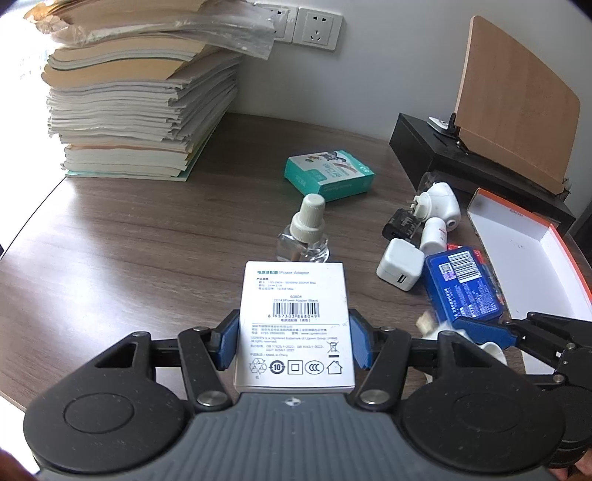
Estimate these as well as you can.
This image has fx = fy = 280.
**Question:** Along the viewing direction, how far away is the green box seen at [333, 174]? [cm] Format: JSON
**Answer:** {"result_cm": 33.1}

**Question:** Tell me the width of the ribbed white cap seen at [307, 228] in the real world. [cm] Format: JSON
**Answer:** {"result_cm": 2.5}

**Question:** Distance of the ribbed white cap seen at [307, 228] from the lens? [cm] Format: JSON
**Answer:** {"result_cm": 21.9}

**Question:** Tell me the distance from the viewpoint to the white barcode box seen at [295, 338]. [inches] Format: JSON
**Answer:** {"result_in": 5.2}

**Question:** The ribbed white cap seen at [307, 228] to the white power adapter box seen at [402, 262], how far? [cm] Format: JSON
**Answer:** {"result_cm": 10.2}

